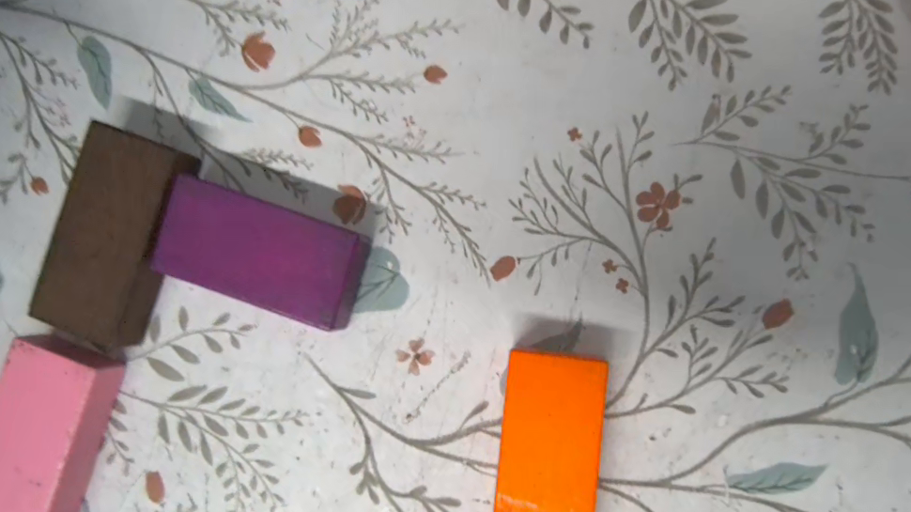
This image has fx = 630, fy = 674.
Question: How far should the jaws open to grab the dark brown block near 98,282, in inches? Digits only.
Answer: 1.2

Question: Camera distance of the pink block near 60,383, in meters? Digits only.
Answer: 0.190

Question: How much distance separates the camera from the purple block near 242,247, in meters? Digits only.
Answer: 0.189

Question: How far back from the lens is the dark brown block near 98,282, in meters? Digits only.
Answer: 0.192

